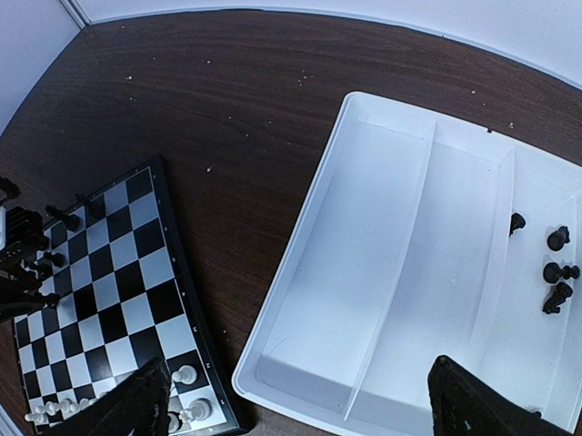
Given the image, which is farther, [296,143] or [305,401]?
[296,143]

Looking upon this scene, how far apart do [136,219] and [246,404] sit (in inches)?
7.87

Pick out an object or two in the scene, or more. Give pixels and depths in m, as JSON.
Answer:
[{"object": "dark wooden table", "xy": [236, 118], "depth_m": 0.326}, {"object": "white tray", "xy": [382, 272], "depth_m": 0.240}]

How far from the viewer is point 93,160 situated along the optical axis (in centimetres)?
34.3

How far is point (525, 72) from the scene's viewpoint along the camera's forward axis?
30.3 cm

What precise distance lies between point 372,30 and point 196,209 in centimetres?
32.3

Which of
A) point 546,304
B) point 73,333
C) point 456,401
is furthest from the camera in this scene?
point 73,333

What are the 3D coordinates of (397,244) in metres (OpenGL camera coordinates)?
(0.085, -0.025, -0.247)

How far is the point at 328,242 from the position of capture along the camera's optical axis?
0.257 m

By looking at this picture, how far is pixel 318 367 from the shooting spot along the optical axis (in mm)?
220

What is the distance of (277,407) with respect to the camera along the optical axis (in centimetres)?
17.8

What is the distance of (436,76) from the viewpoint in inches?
12.34

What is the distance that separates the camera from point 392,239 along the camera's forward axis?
24.9 cm

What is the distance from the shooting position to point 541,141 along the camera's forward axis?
0.265 meters

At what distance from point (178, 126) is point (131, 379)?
0.317m

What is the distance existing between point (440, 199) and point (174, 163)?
0.894 ft

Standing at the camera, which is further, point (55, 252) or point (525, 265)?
point (55, 252)

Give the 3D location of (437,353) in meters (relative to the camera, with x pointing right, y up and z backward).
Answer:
(0.112, -0.109, -0.209)
